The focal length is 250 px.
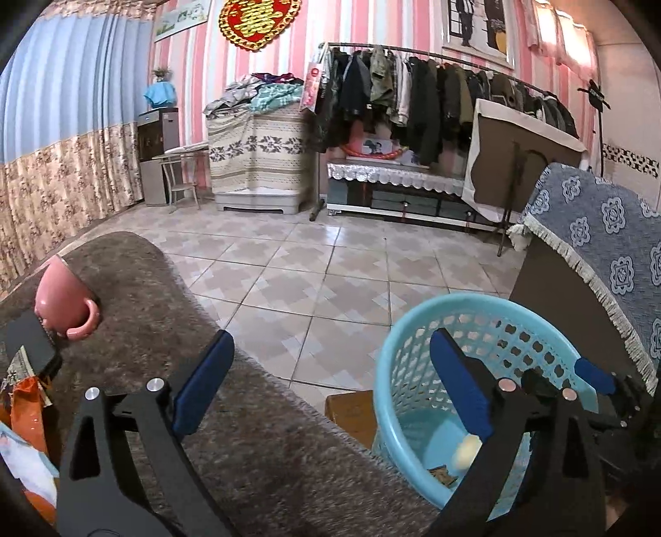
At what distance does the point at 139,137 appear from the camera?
1.855 metres

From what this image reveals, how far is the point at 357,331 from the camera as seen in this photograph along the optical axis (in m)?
0.892

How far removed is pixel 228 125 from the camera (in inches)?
62.18

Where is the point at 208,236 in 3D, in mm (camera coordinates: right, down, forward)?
(-798, -171, 1534)

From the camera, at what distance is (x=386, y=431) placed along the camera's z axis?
0.135 metres

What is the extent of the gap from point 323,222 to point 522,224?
1364mm

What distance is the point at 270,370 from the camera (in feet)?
2.382

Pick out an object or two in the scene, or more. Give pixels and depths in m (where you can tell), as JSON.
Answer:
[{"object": "pink mug", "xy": [64, 302]}, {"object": "cloth-covered chest", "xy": [254, 153], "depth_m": 1.670}]

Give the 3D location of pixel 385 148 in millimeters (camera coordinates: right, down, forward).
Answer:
(454, -949, 1938)

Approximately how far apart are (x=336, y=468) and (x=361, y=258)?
1.263 meters

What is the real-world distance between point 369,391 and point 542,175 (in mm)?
741

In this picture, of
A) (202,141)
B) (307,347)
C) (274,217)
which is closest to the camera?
(307,347)

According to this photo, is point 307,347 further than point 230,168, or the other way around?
point 230,168

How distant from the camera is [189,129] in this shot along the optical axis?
2067 mm

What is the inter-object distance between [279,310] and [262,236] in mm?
710

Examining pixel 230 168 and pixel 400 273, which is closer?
pixel 400 273

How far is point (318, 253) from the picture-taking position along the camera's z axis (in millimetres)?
1389

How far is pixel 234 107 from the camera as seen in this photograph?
4.917 feet
